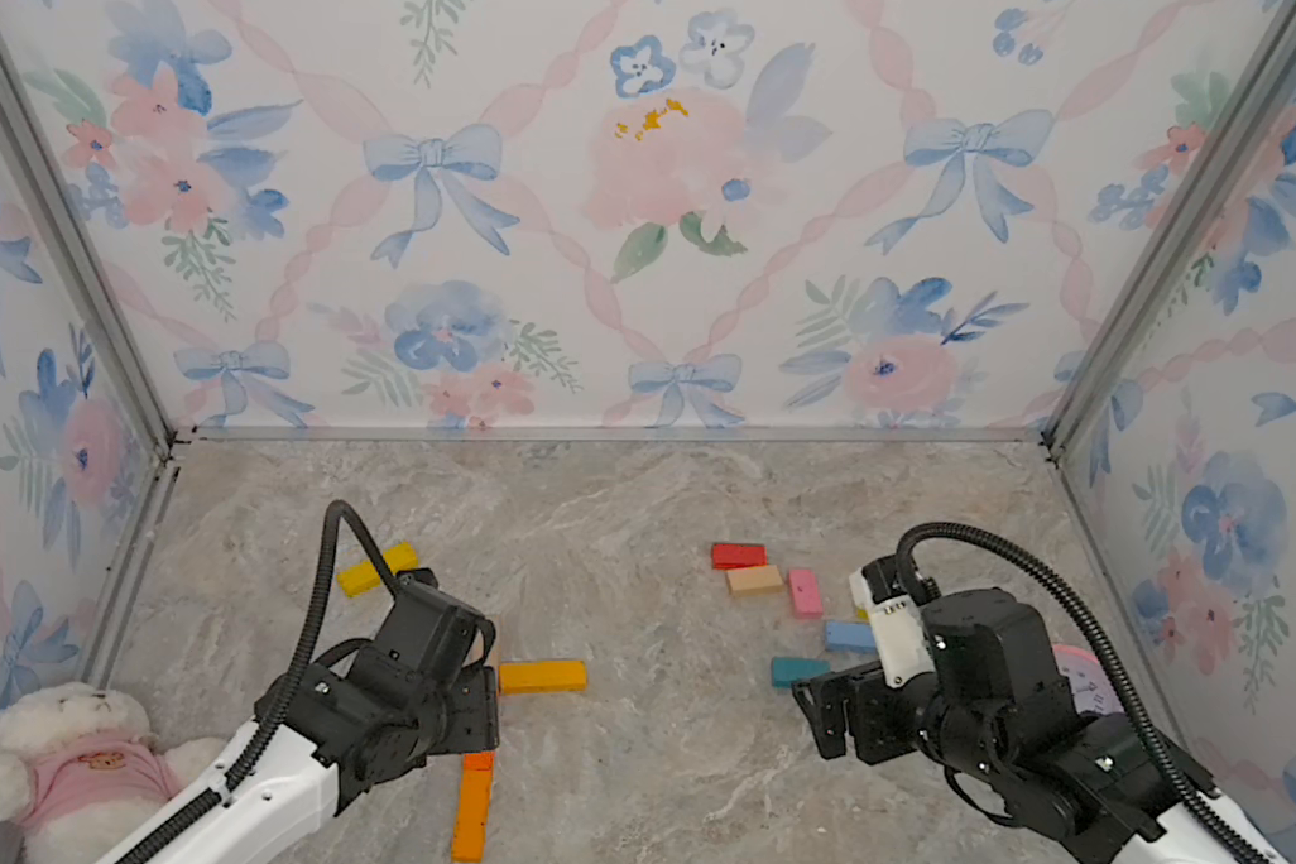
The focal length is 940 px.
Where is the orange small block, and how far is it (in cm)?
(471, 826), 89.6 cm
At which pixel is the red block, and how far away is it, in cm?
(725, 555), 110.9 cm
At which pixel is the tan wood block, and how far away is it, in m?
(745, 580), 1.071 m
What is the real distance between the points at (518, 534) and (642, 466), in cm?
19.0
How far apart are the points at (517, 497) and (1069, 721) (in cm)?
70.4
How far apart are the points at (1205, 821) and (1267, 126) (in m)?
0.756
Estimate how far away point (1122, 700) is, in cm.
51.2
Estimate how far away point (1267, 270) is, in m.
0.923
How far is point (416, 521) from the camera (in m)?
1.139
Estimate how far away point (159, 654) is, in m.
1.029
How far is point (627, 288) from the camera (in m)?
1.096
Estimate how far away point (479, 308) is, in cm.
111.9
